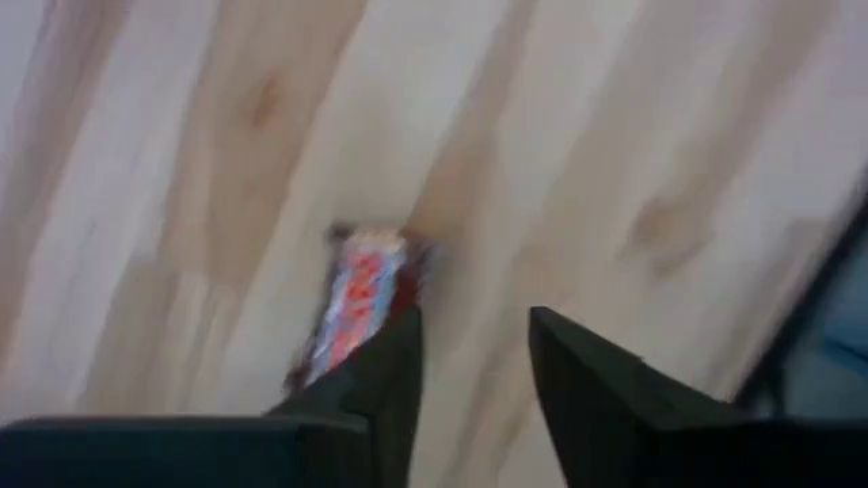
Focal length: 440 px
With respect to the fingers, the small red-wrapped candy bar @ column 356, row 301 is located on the left.
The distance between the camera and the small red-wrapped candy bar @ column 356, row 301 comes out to 6 inches.
